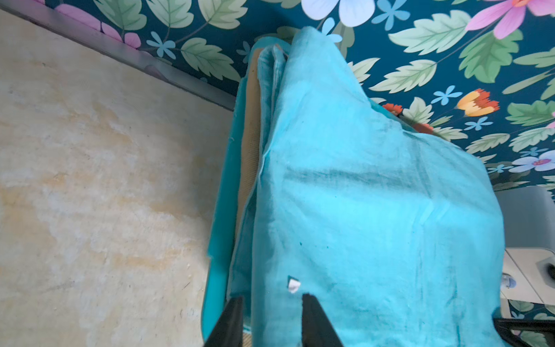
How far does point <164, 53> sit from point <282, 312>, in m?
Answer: about 0.292 m
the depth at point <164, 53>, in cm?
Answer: about 27.7 cm
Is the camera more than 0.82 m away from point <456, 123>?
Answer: no
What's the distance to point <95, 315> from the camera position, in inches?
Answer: about 7.5 in
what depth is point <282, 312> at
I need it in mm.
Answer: about 116 mm
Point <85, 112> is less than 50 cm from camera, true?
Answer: yes
